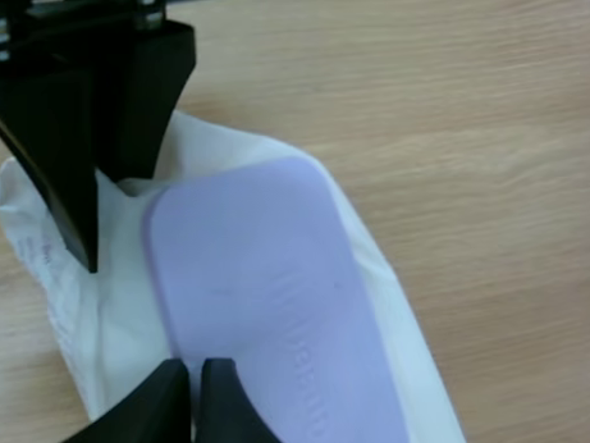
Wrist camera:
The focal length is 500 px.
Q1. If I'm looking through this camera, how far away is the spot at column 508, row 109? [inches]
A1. 11 inches

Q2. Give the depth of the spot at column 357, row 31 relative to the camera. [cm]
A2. 25 centimeters

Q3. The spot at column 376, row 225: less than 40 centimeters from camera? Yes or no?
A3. yes

